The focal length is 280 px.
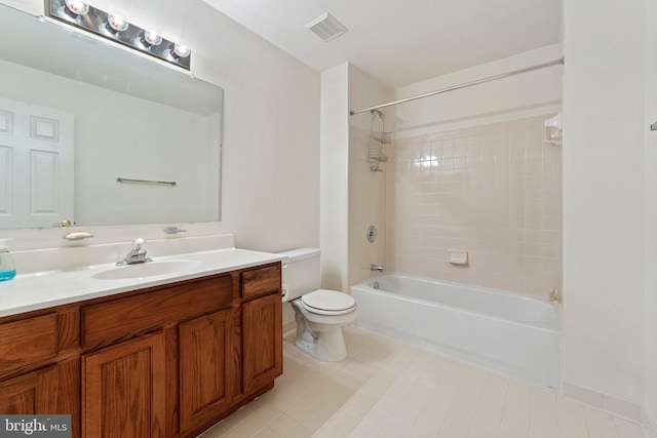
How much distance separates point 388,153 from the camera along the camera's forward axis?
3088mm

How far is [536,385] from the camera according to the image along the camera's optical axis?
1.69 metres

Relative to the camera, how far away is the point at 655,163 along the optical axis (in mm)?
1280

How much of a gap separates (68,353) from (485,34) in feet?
9.77

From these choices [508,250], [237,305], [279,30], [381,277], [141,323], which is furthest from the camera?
[381,277]

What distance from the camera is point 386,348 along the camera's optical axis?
213 centimetres

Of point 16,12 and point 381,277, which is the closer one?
point 16,12

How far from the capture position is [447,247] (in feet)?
9.05

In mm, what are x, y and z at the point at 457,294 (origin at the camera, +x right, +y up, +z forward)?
(1213, -715, 2641)

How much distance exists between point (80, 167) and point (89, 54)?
55cm

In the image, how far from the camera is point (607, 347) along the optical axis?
1468mm

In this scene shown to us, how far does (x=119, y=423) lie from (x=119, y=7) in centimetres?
187

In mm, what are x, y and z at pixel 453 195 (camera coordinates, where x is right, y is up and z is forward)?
(1209, 229, 2719)

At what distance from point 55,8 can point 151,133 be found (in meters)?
0.60

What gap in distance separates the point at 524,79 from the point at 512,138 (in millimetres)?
498

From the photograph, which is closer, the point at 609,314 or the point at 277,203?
the point at 609,314

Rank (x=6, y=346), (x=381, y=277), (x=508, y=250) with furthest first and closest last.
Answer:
(x=381, y=277)
(x=508, y=250)
(x=6, y=346)

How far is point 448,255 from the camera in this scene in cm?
275

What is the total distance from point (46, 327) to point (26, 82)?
106 centimetres

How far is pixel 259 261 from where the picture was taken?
1479 millimetres

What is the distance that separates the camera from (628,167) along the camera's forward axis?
1.41 meters

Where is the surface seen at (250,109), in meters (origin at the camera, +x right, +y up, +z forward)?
(-0.57, 0.81, 2.06)

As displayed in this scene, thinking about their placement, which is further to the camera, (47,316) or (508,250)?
(508,250)
